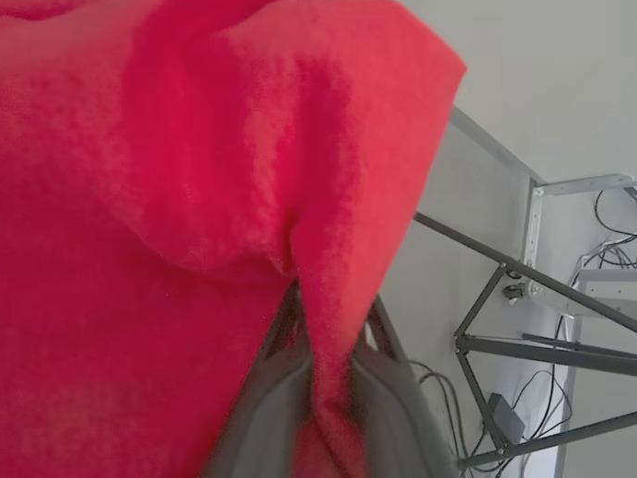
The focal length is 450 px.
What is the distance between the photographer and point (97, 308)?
0.415ft

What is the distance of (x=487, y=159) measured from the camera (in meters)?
0.867

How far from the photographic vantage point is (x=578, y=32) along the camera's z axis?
1.827ft

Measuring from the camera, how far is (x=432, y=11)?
56.8cm

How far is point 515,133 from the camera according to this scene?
77.9 centimetres

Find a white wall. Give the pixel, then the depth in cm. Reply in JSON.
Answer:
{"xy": [611, 18], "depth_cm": 53.1}

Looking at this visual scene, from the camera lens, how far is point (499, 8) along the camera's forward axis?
544mm

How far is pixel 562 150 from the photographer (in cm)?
80.5

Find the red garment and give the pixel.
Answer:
(14, 249)
